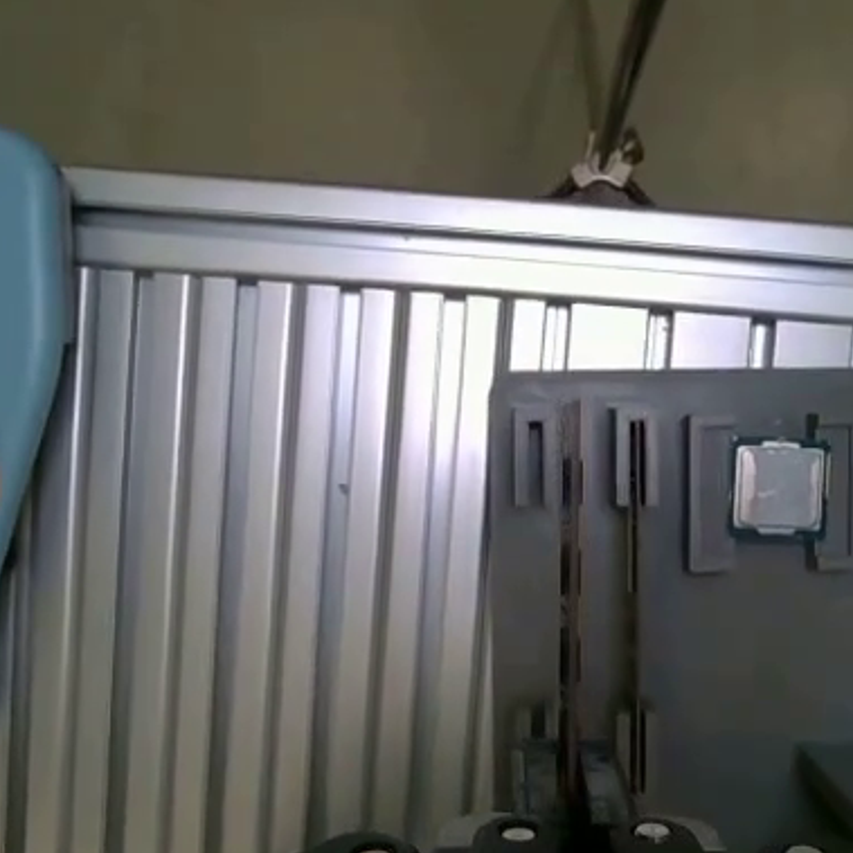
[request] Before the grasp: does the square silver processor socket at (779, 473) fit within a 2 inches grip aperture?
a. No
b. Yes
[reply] b. Yes
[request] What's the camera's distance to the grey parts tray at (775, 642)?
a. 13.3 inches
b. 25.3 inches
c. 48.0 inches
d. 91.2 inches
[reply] a. 13.3 inches
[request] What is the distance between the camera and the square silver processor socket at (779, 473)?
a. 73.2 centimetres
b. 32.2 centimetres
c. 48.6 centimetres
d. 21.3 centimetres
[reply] b. 32.2 centimetres
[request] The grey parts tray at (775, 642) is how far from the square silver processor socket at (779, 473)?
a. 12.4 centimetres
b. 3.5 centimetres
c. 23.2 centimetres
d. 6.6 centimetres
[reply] d. 6.6 centimetres
